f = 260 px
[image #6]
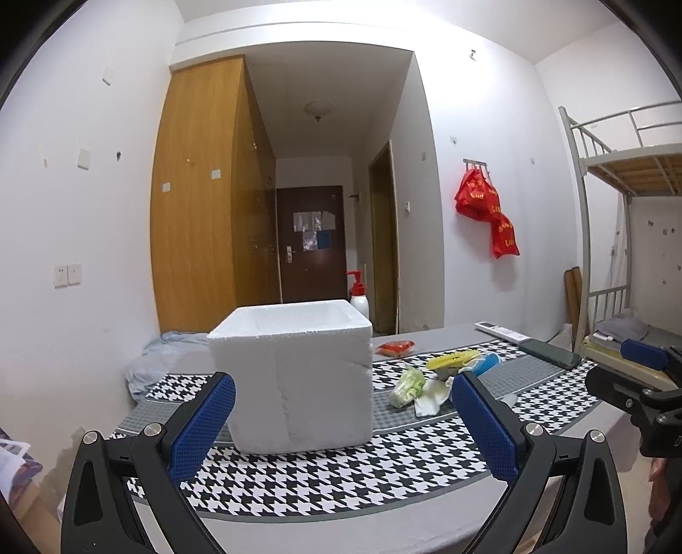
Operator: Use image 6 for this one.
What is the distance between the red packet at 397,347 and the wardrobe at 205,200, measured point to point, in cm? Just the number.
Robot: 142.4
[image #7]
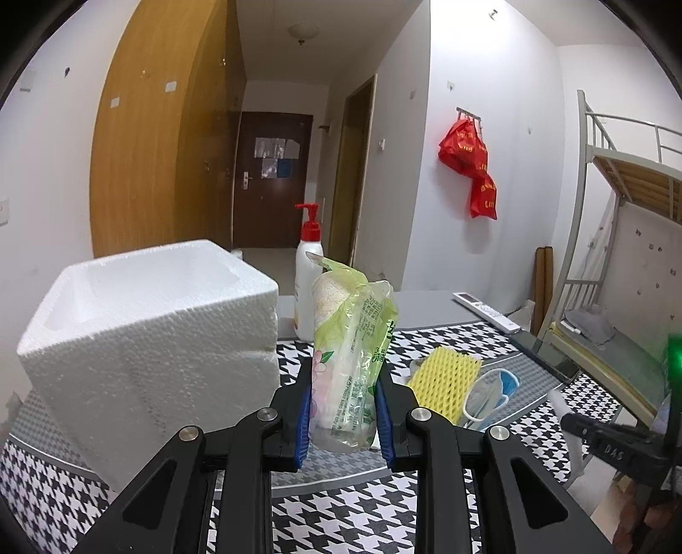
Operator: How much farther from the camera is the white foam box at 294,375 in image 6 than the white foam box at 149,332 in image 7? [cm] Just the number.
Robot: 15.9
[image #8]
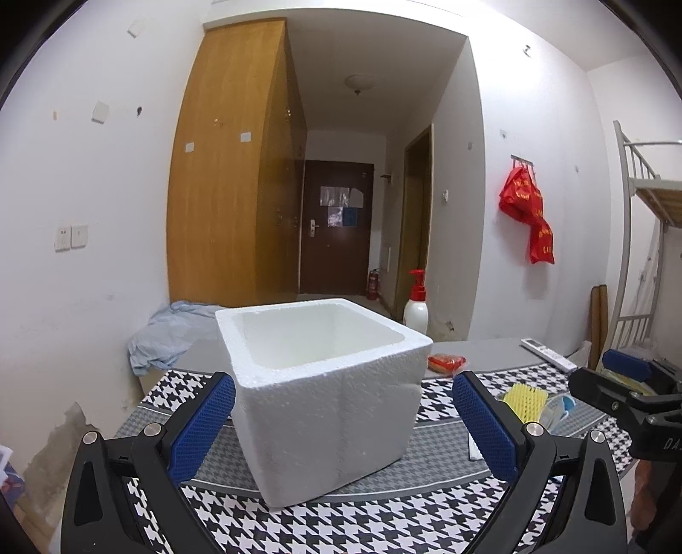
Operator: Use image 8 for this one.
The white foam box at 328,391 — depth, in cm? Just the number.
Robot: 18.1
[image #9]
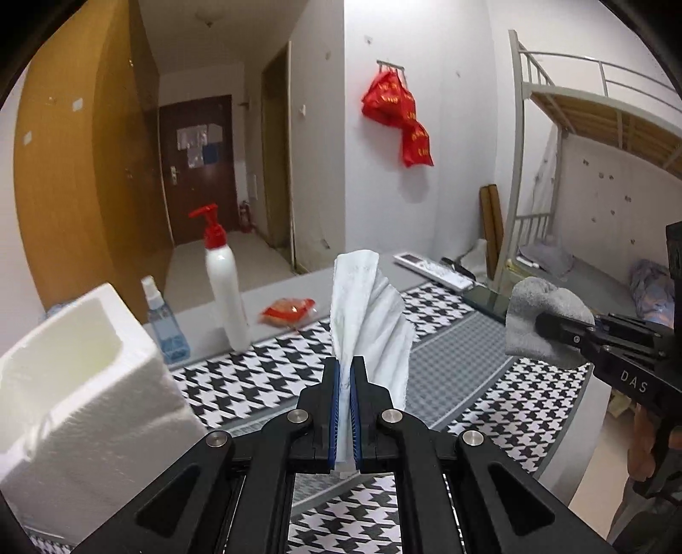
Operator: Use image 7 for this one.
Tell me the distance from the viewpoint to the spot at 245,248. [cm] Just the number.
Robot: 361.4
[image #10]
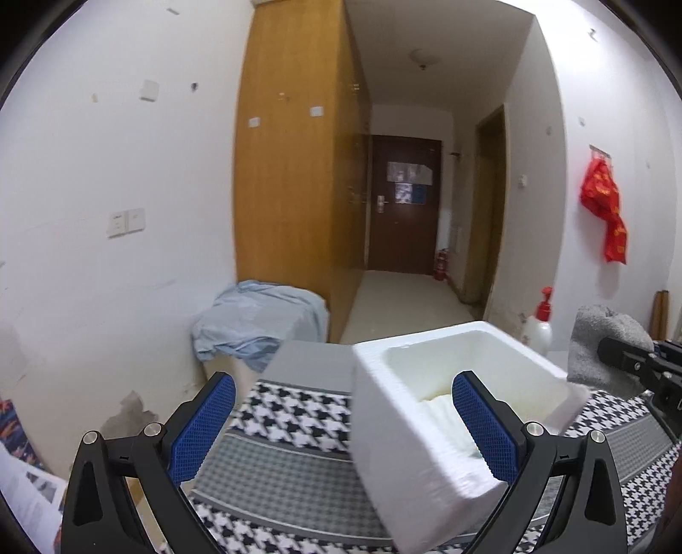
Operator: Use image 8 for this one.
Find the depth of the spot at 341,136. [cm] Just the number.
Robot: 349.8
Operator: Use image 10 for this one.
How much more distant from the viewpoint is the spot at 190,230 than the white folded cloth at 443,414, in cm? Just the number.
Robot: 78.6
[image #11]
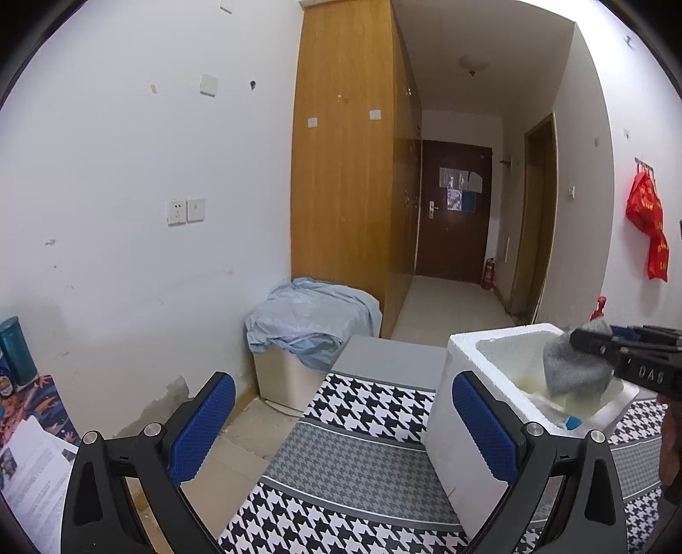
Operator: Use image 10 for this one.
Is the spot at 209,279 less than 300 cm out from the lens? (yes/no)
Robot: Yes
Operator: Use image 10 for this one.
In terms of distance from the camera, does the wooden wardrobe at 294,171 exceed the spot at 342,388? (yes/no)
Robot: Yes
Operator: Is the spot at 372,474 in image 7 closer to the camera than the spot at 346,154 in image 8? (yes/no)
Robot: Yes
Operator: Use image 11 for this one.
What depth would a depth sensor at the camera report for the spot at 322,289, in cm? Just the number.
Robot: 147.5
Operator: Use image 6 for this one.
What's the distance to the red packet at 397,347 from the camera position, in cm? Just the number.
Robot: 58.3
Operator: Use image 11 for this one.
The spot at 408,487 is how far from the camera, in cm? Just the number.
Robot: 23.7
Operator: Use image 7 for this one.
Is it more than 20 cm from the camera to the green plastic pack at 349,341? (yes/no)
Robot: No
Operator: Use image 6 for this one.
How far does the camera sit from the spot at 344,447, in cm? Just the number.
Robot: 29.7
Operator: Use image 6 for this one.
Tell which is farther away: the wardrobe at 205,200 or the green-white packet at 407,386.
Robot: wardrobe
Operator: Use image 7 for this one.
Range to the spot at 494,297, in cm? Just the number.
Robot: 181.6
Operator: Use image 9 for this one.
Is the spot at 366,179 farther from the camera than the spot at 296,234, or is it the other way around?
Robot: spot at 296,234
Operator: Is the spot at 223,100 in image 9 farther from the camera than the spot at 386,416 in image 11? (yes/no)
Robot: Yes
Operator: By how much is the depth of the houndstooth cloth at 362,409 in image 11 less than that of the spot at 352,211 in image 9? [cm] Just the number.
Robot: 102.6
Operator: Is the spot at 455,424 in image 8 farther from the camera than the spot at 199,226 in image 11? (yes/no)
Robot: No
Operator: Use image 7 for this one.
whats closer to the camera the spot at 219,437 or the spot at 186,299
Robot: spot at 219,437
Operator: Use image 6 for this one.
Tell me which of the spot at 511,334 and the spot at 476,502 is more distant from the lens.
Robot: spot at 511,334
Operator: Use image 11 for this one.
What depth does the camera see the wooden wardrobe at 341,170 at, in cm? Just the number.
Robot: 131.1
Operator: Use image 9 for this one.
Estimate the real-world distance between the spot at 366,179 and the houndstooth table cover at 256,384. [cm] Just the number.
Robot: 131.2
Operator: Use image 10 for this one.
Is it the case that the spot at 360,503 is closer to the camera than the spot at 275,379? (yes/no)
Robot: Yes
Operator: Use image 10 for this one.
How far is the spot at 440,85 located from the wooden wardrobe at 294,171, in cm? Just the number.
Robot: 245.7
